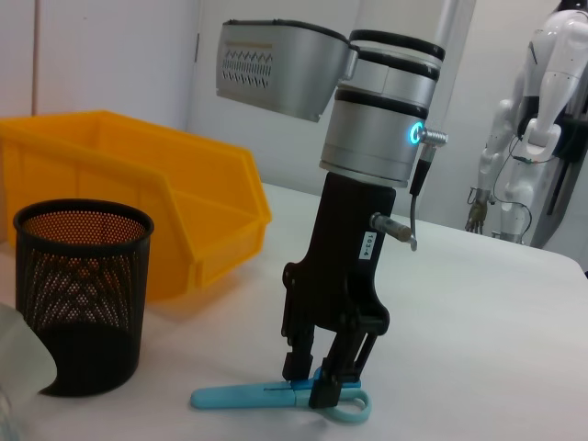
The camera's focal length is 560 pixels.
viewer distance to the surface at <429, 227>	0.814 m
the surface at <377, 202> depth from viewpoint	0.320 m
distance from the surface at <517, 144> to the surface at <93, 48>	1.686 m
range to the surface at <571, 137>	1.915 m
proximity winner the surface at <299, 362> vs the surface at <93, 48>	the surface at <299, 362>
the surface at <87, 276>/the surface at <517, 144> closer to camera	the surface at <87, 276>
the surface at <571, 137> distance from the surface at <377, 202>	1.857 m
